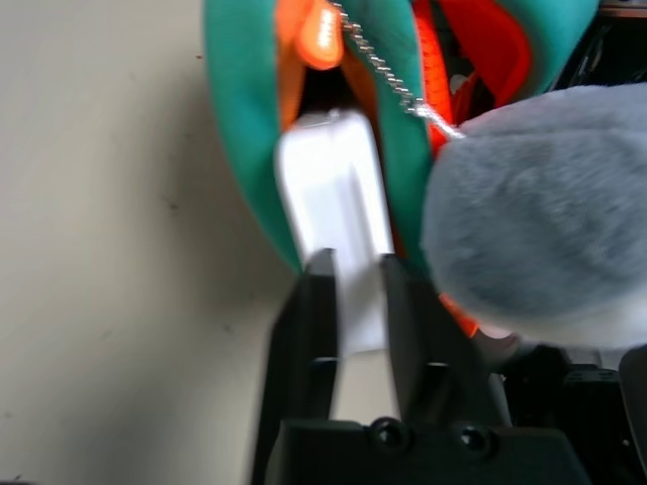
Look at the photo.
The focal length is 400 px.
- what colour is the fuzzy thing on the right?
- It's grey, with some white along the bottom.
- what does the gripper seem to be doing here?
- It seems to be putting a smooth white object into an open pouch or taking it out.
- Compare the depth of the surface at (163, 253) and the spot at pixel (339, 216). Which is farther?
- the surface at (163, 253)
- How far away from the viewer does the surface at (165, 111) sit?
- 35.1 cm
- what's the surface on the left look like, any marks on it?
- pale with small dark specks
